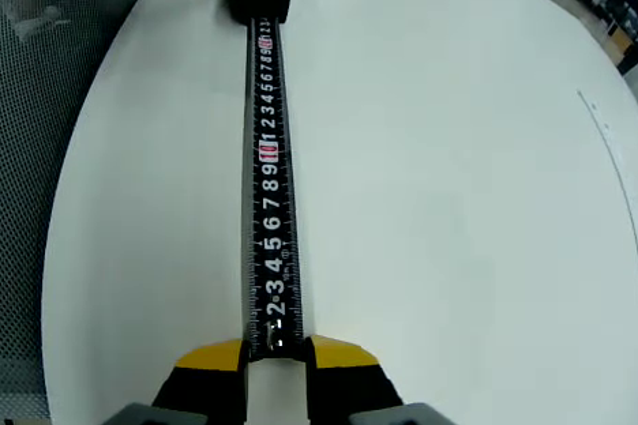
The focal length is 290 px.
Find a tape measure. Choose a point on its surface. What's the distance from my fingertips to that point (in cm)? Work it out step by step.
Where the fingertips would meet: at (286, 336), depth ≈ 12.5 cm
Tape measure: at (276, 328), depth ≈ 11.5 cm
Ahead = object depth − fingertip depth = 11.5 − 12.5 = -1.0 cm
Right of the fingertips ≈ -0.5 cm
Down from the fingertips ≈ -0.9 cm
Total distance = √(ahead² + right² + down²) = √((-1.0)² + (-0.5)² + (-0.9)²) = 1.4 cm
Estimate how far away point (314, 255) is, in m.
0.144
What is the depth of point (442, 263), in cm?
14.0
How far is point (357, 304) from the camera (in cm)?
13.4
